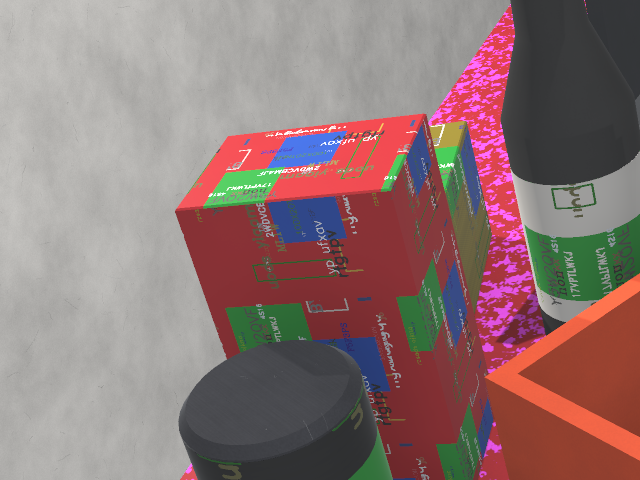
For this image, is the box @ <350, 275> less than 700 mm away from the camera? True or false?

true

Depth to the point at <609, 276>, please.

606 mm

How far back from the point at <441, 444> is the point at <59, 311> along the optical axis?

354 mm

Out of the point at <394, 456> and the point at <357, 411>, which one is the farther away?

the point at <394, 456>

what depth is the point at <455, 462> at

585 mm

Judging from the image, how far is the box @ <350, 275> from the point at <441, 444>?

92 mm

